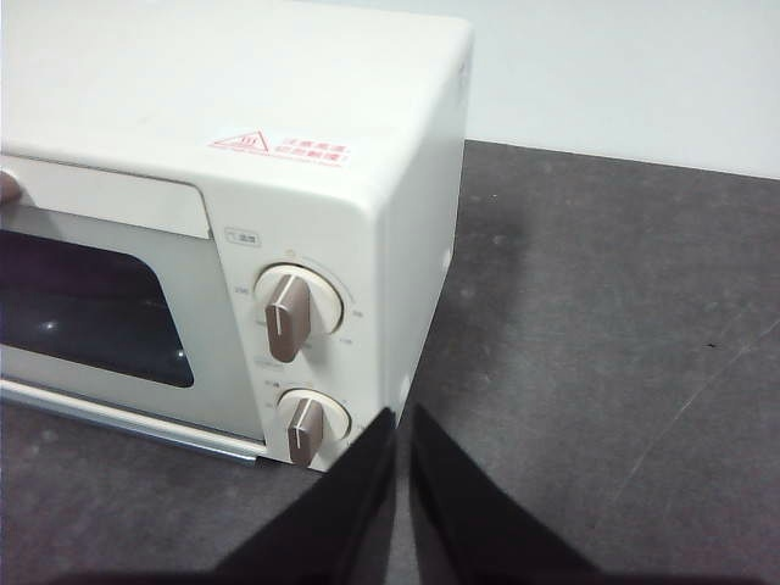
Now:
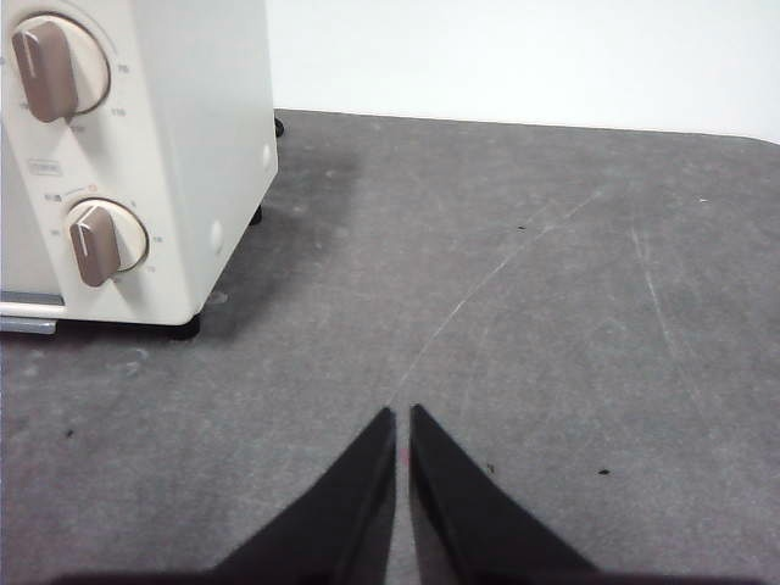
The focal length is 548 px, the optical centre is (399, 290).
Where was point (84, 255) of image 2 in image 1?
[297, 447]
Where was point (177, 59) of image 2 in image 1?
[400, 273]
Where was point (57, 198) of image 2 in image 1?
[276, 384]
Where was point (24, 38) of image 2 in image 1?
[277, 310]
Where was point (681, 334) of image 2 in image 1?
out of view
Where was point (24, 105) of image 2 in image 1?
[259, 323]
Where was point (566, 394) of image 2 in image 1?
out of view
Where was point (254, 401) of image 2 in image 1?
hidden
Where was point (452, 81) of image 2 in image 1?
[640, 121]
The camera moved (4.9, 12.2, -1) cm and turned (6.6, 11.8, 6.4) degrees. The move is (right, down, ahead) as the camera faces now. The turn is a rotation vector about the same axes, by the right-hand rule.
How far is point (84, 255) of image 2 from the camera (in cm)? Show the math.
Match in image 1: (297, 447)
Lens distortion: small
With the camera's turn undone = (297, 447) rotated by (-6.6, -11.8, -6.4) degrees = (191, 549)
Parallax in y = 549 − 255 = 294 px
Pixels from centre = 549 − 290 = 259 px
Depth = (focal length × move down − pixels from centre × move ahead) ÷ parallax = (548 × 12.2 − 259 × (-1)) ÷ 294 = (6685.6 − (-259)) ÷ 294 = 6944.6 ÷ 294 = 23.6 cm
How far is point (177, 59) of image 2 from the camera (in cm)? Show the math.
Match in image 1: (400, 273)
Lens distortion: small
With the camera's turn undone = (400, 273) rotated by (-6.6, -11.8, -6.4) degrees = (287, 343)
Parallax in y = 343 − 59 = 284 px
Pixels from centre = 343 − 290 = 53 px
Depth = (focal length × move down − pixels from centre × move ahead) ÷ parallax = (548 × 12.2 − 53 × (-1)) ÷ 284 = (6685.6 − (-53)) ÷ 284 = 6738.6 ÷ 284 = 23.7 cm
